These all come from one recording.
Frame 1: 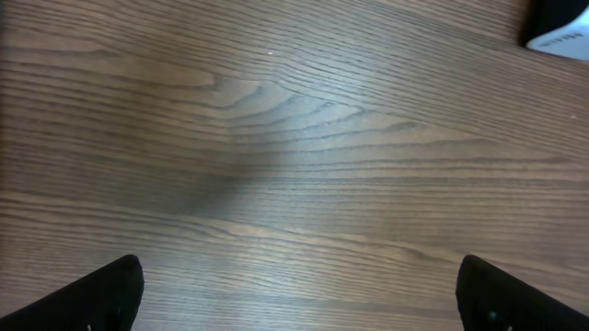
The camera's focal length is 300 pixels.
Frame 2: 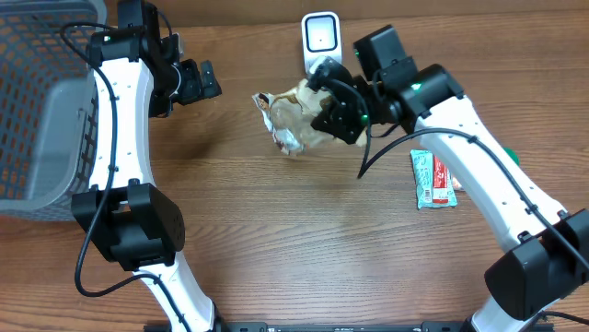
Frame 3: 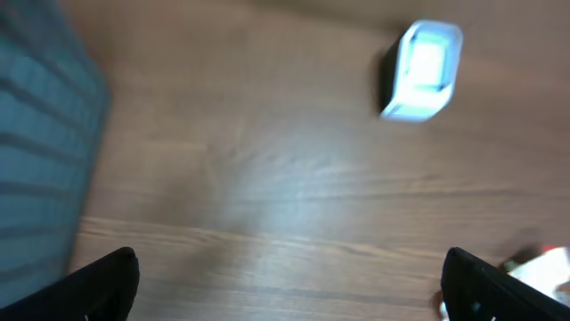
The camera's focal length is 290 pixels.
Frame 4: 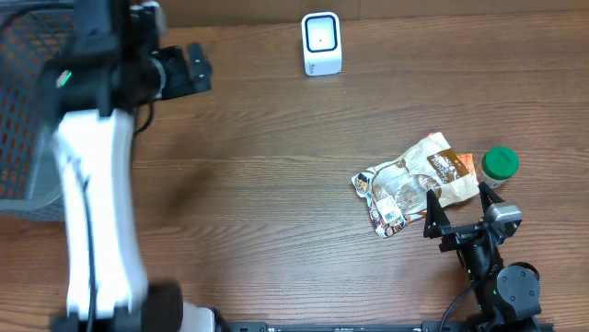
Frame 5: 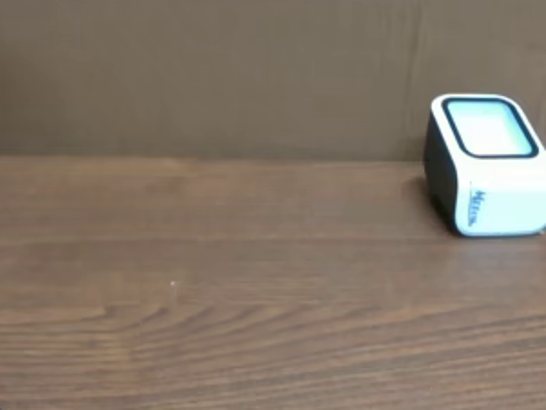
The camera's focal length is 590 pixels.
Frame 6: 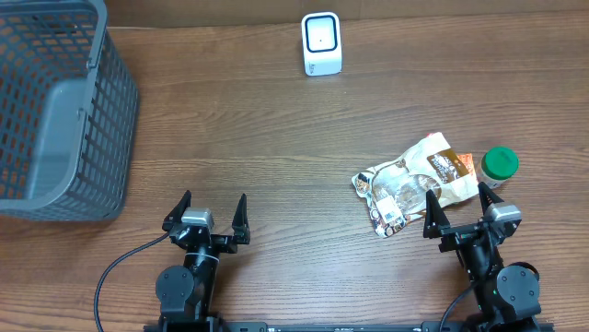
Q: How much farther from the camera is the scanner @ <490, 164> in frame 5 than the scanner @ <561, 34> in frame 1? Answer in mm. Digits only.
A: 230
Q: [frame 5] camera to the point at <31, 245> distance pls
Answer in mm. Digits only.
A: 464
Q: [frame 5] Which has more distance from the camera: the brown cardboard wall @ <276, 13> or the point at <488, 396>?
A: brown cardboard wall @ <276, 13>
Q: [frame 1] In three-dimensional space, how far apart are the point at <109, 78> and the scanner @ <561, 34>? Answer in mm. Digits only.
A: 365
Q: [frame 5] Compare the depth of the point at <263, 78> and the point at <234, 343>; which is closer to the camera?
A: point at <234, 343>
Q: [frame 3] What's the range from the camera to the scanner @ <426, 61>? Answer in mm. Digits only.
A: 434
